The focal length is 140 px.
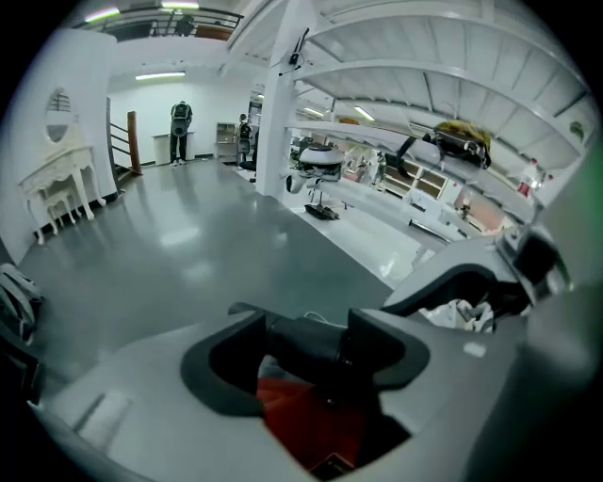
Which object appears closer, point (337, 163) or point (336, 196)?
point (336, 196)

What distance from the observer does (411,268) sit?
1.075 meters

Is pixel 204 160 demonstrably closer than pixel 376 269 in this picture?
No

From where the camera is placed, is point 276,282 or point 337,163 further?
point 337,163

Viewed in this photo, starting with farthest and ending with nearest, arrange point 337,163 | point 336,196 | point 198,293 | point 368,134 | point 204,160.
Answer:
point 204,160 > point 337,163 > point 336,196 > point 368,134 > point 198,293

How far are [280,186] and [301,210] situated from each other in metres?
0.347

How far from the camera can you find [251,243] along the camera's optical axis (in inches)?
31.73

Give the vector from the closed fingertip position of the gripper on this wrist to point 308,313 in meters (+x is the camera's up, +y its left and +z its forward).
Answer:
(-0.240, -0.003, 0.427)

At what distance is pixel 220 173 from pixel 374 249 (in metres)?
2.420

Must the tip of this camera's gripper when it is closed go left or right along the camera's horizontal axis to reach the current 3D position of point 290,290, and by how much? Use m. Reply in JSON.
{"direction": "left", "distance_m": 0.075}

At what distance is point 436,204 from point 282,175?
3.094 m

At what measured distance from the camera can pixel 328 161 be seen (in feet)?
3.007

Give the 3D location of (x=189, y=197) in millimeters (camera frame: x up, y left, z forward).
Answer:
(439, 1165, 1164)

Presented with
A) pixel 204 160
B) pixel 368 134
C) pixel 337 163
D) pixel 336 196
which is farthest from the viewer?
pixel 204 160

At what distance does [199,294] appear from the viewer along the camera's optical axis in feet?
1.619

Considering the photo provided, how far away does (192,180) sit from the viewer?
1590mm

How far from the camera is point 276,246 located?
82.6 cm

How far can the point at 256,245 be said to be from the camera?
0.803 meters

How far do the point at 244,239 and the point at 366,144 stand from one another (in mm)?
1278

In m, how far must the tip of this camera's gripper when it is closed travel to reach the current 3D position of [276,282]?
0.554

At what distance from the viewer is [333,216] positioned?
1471 mm

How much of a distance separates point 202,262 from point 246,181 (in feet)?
4.913

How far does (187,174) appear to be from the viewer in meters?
1.803

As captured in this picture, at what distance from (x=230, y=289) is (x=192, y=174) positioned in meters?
2.331

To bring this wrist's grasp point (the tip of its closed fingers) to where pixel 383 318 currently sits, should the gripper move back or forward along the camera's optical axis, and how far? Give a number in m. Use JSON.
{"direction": "back", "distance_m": 0.046}

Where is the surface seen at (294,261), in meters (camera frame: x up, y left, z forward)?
(-0.111, 0.061, 0.757)

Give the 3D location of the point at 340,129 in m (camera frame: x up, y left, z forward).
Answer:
(0.658, -0.205, 0.699)
